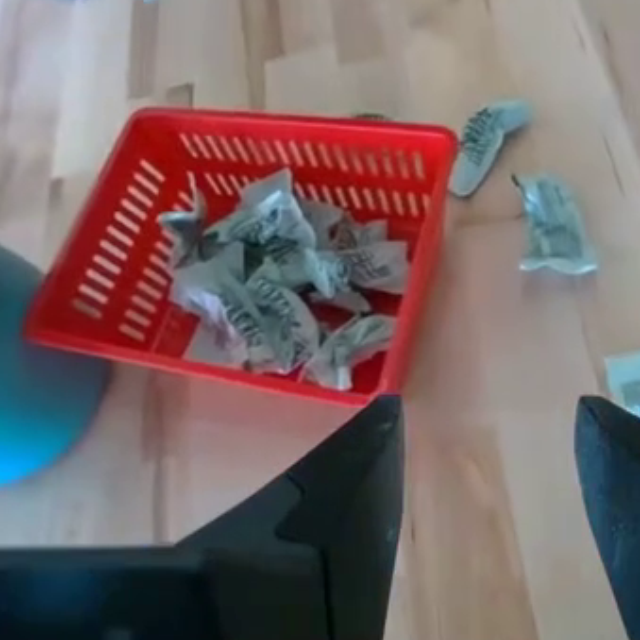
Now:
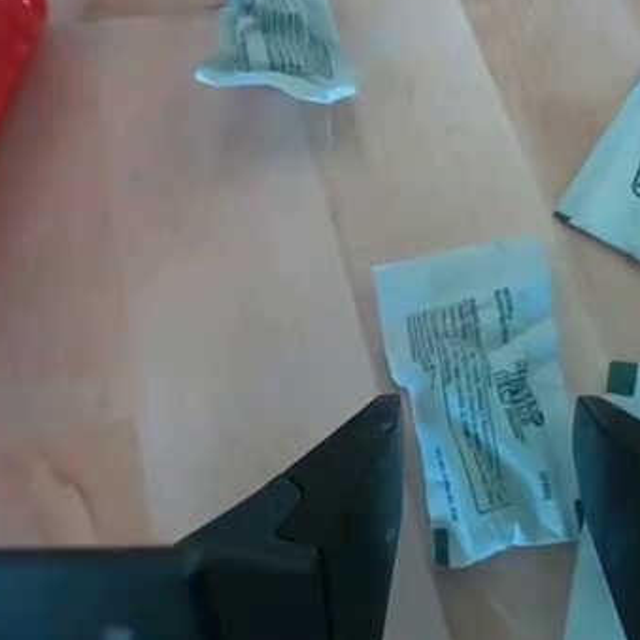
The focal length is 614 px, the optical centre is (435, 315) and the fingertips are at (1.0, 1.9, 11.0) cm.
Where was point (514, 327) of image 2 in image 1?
out of view
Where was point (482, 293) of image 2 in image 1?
out of view
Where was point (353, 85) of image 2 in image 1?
[595, 263]
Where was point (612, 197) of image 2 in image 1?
out of view
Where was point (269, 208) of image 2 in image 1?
[551, 329]
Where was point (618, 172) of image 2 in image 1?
out of view
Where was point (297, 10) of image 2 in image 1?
[563, 221]
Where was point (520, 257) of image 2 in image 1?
out of view
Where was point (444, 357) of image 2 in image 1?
out of view
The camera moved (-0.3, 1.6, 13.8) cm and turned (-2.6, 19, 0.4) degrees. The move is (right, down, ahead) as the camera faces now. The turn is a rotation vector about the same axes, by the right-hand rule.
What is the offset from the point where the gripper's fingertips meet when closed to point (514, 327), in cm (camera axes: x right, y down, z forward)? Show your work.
Same point in image 1: out of view, so can't triangulate
Depth ≈ 11.9 cm
Right of the camera = (x - centre x) × depth / focal length = (514 - 435) × 11.9 / 614 = 1.5 cm
Down from the camera = (y - centre y) × depth / focal length = (327 - 315) × 11.9 / 614 = 0.2 cm
Offset = (right, down, depth) - fingertips = (1.5, 0.2, 11.9) - (1.0, 1.9, 11.0) = (0.5, -1.7, 0.9) cm
If I closed now, would that point be between the fingertips? maybe
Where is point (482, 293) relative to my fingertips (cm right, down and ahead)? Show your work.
Same point in image 1: out of view, so can't triangulate
Depth ≈ 12.1 cm
Right of the camera = (x - centre x) × depth / focal length = (482 - 435) × 12.1 / 614 = 0.9 cm
Down from the camera = (y - centre y) × depth / focal length = (293 - 315) × 12.1 / 614 = -0.4 cm
Offset = (right, down, depth) - fingertips = (0.9, -0.4, 12.1) - (1.0, 1.9, 11.0) = (-0.1, -2.3, 1.1) cm
If I closed now, would that point be between the fingertips? no
